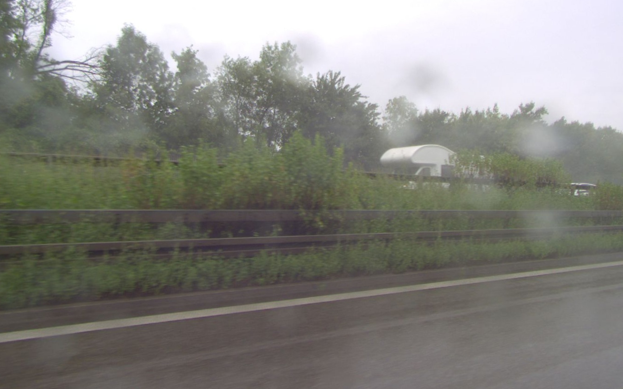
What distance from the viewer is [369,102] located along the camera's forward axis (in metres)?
38.6

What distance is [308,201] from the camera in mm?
8251

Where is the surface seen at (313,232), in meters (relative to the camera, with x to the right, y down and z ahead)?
(0.01, 0.65, 8.05)

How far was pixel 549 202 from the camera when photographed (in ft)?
43.1

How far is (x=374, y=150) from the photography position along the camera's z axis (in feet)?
121

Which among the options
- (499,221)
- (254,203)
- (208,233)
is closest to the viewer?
(208,233)

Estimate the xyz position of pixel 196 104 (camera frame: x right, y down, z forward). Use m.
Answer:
(-7.29, -5.46, 28.24)

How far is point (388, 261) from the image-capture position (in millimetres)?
8703

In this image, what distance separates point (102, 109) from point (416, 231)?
2542cm

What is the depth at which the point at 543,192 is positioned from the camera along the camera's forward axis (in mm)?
14965

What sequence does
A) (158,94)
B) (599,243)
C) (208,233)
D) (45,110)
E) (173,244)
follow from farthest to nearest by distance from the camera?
(158,94), (45,110), (599,243), (208,233), (173,244)

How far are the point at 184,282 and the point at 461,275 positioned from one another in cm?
563

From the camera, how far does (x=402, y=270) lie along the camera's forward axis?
8.75m

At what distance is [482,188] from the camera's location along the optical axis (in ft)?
43.5

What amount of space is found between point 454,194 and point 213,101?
25432mm

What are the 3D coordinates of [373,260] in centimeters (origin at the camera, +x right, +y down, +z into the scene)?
(113, 116, 845)

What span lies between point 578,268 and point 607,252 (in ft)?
10.5

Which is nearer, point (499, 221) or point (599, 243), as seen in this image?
point (499, 221)

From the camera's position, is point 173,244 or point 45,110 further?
point 45,110

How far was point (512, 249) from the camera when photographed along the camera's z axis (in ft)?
35.2

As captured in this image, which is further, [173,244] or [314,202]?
[314,202]

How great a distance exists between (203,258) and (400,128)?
36.7 m

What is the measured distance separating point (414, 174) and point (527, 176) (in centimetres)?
508
